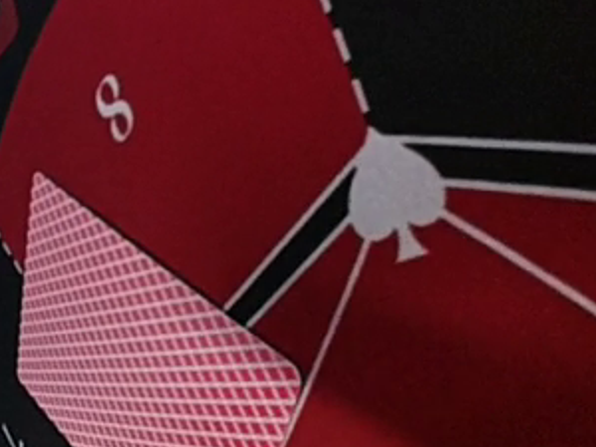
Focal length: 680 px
Tell me how much more distant the surface at (64,446) is than the surface at (525,400).
A. 36.4 cm
B. 8.2 cm
C. 17.2 cm
B. 8.2 cm
which one closer to camera, the surface at (247,181) or the surface at (90,175)?
A. the surface at (90,175)
B. the surface at (247,181)
B. the surface at (247,181)
What depth does the camera see the surface at (322,348) at?
A. 5.7 cm
B. 10.1 cm
C. 32.2 cm
D. 18.0 cm
B. 10.1 cm
Quick one: depth of the surface at (12,128)?
A. 8.9 cm
B. 15.8 cm
C. 5.0 cm
D. 2.8 cm
B. 15.8 cm
What's the length of the vector from the surface at (90,175) to the surface at (525,400)?
A. 19.8 cm
B. 9.7 cm
C. 4.8 cm
B. 9.7 cm
